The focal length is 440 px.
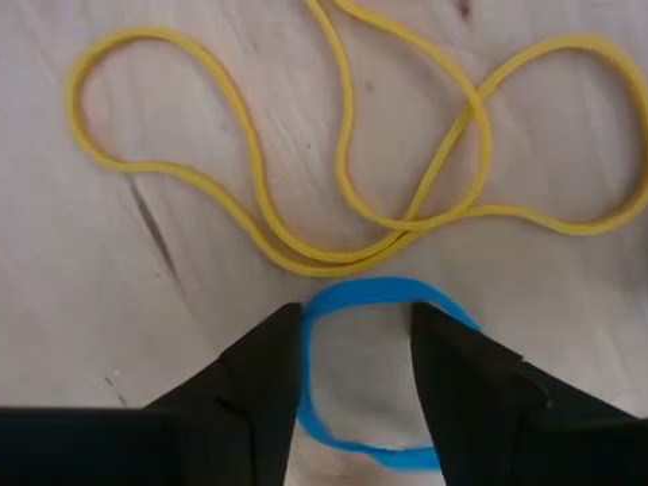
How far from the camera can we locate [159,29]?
9.6 centimetres

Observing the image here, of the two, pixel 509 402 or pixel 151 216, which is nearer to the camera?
pixel 509 402

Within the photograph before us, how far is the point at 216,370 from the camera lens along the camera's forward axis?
69mm

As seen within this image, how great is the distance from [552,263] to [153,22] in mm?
107

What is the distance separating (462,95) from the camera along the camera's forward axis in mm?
95

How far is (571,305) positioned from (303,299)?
0.06 meters

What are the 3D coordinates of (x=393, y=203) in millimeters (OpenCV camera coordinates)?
(16, -9, 102)

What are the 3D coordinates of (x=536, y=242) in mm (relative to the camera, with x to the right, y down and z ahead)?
(49, 0, 101)

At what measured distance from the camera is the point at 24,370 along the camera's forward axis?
0.406 feet

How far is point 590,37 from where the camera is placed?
8.9 cm

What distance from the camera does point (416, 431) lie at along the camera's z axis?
116 mm

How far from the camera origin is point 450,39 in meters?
0.09

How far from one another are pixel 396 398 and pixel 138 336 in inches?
2.80

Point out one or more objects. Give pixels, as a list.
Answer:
- blue clip ring (374, 367)

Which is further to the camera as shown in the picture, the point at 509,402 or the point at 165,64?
the point at 165,64

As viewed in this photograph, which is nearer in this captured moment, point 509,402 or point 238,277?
point 509,402

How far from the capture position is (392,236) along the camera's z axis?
0.10 meters
